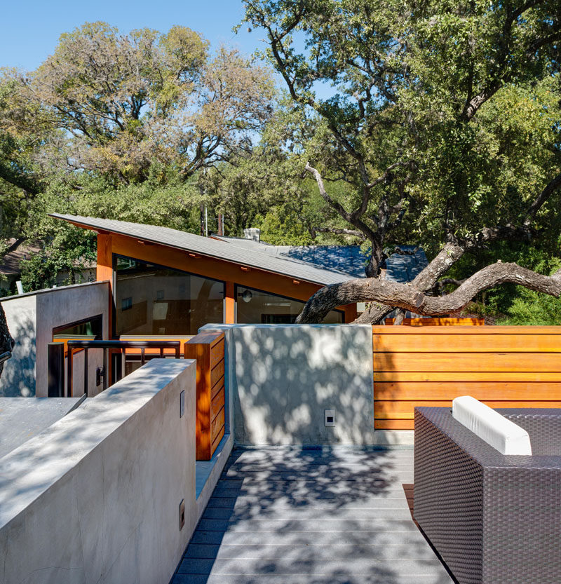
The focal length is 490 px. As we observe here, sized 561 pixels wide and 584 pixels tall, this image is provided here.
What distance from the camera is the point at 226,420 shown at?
4.83 meters

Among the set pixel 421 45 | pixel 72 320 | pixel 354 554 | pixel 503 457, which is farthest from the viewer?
pixel 421 45

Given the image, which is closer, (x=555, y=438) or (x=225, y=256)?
(x=555, y=438)

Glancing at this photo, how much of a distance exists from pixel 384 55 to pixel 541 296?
24.3 ft

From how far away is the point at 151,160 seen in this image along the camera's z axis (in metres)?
24.4

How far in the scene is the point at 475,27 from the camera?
26.0 feet

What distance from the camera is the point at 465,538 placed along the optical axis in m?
2.69

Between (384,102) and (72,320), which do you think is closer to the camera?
(72,320)

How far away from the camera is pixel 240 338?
4.96 m

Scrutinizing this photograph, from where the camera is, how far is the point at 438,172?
10.6 metres

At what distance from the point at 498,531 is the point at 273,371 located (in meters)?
2.81

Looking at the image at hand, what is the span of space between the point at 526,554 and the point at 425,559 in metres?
0.78

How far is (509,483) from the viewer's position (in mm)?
2459

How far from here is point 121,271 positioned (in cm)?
1041

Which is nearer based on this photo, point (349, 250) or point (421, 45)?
point (421, 45)

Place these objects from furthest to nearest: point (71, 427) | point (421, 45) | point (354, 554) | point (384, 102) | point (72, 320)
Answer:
point (384, 102), point (421, 45), point (72, 320), point (354, 554), point (71, 427)

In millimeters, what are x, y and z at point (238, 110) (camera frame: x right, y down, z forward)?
(-2270, -9883, 26484)

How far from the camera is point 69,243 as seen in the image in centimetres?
1852

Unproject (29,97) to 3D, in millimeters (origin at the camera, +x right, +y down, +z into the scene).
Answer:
(-12719, -9863, 24625)

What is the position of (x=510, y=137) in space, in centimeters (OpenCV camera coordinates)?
(604, -406, 1280)

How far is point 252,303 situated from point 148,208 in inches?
470

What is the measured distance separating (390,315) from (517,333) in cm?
920

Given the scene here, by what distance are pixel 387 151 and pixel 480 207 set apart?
3.25 m
